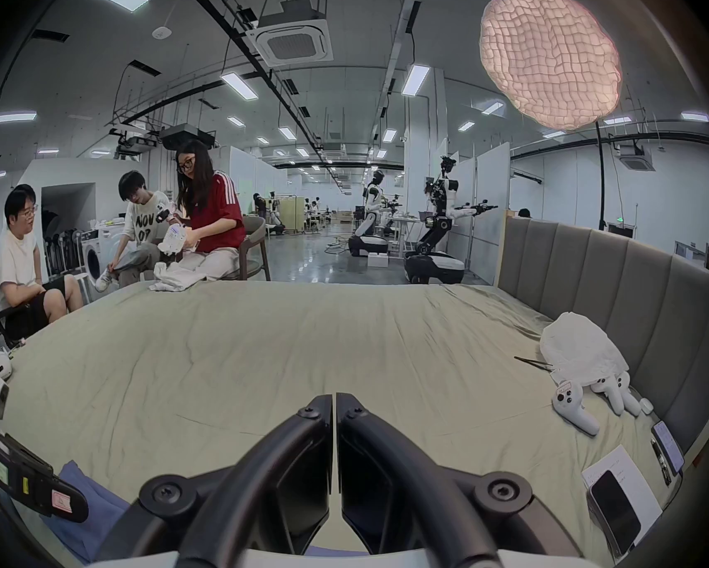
estimated depth of the spot at <497, 215>: 2.40m.
the spot at <488, 220> vs the spot at <301, 434> closest: The spot at <301, 434>.
farther one between the spot at <252, 170> and the spot at <309, 254>: The spot at <252, 170>.
lens-to-spot at <466, 258> distance: 3.34m.
range the spot at <466, 258> to the spot at <488, 220>: 0.81m.
line length the spot at <497, 215> to the spot at <301, 434>: 3.02m.
dist the spot at <309, 254> to the spot at <363, 130>: 5.14m.
